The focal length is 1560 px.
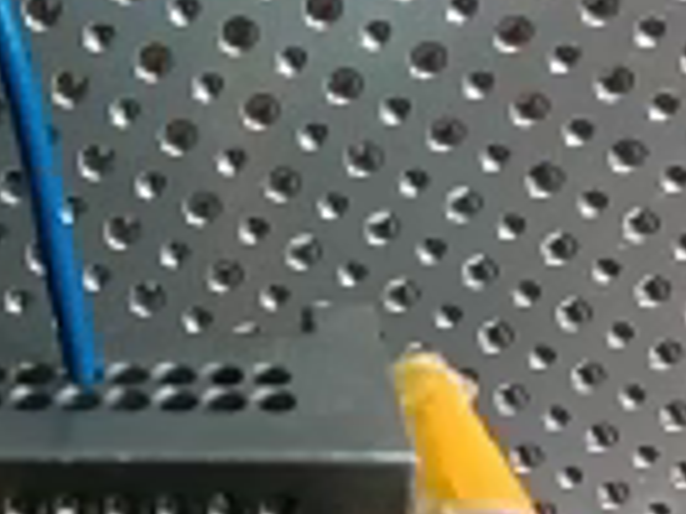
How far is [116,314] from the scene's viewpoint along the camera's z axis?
369mm

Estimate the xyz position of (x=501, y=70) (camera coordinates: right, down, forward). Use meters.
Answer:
(0.035, -0.042, 0.353)

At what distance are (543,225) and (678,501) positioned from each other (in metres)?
0.092

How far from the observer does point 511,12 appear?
34.7cm

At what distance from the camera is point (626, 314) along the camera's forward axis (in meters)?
0.391

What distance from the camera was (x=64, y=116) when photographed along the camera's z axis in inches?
13.38

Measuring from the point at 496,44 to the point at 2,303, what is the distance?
0.417 ft

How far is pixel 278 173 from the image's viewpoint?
0.362 m

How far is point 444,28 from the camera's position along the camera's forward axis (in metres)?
0.346

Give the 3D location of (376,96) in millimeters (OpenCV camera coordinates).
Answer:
(8, -36, 351)

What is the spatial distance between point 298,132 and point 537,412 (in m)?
0.100

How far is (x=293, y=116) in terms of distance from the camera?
0.350 meters

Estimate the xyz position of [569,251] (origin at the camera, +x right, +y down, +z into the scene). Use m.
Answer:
(0.053, -0.002, 0.382)

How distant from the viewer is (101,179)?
13.76 inches

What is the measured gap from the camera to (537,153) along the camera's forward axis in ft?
1.199
